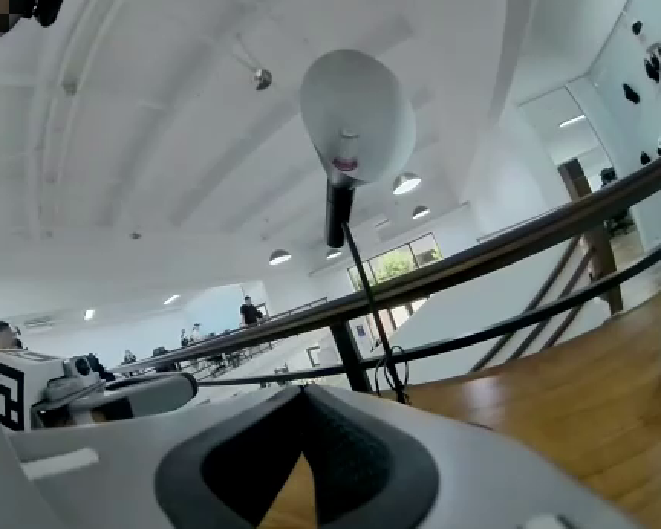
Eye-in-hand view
Distance, the spot at pixel column 214, row 164 to the spot at pixel column 124, row 246? I need it in feet. Return JSON.
Answer:
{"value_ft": 8.8}
Estimate how far from the lens the spot at pixel column 211, row 176 is. I need it in feet. Return JSON.
Answer:
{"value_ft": 12.4}
So how far is the spot at pixel column 211, row 176 from the spot at pixel column 251, row 179? I need it in feet. Return JSON.
Answer:
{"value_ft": 2.7}
How far apart, point to point, are the spot at pixel column 349, row 350 and the spot at pixel column 103, row 184? I need it in feet. Return JSON.
Answer:
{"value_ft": 14.1}
between the spot at pixel column 251, row 179 and the spot at pixel column 214, row 164 which is further from camera
Return JSON.
Answer:
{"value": "spot at pixel column 251, row 179"}
Is the spot at pixel column 103, row 184 more distant from the camera than 4 feet? Return JSON.
Answer:
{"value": true}
Camera distance of the spot at pixel column 349, row 350? I need it in feet. Return JSON.
Answer:
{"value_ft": 2.6}
Quick one: depth of the spot at pixel column 124, row 246? I need it in feet. Return JSON.
Answer:
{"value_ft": 12.3}
